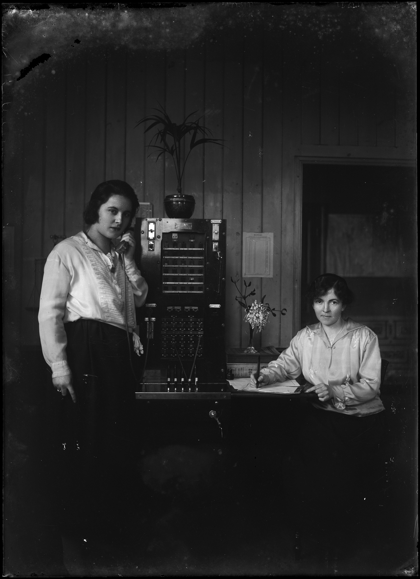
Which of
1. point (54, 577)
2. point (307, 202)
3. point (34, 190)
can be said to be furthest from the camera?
point (307, 202)

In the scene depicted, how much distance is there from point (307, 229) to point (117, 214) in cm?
327

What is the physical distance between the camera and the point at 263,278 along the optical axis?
319 cm

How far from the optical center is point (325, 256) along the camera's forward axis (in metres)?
5.10

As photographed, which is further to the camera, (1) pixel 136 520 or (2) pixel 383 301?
(2) pixel 383 301

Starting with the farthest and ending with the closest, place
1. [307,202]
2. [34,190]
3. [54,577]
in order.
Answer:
[307,202]
[34,190]
[54,577]

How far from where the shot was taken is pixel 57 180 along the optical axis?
2691 millimetres

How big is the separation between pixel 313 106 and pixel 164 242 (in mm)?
1337

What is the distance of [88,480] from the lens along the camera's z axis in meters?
2.19

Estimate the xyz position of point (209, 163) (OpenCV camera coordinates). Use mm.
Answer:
(-1, -915, 3113)

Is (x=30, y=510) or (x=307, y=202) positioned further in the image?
(x=307, y=202)

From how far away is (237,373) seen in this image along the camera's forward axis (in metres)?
2.68

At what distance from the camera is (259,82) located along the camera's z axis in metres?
2.67

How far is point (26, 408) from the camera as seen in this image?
2219 mm

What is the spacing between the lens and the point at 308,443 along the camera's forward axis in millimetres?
2289

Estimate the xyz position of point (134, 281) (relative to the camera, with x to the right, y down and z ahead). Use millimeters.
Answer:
(-440, -48, 2520)

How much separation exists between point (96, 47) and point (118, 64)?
169 mm

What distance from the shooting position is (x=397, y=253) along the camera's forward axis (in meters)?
2.42

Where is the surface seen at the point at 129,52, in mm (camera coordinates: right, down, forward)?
(-431, -1272, 2305)

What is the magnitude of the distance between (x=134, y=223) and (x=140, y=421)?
1228 mm

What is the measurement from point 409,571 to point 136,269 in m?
2.11

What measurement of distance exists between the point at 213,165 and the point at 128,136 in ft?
2.05
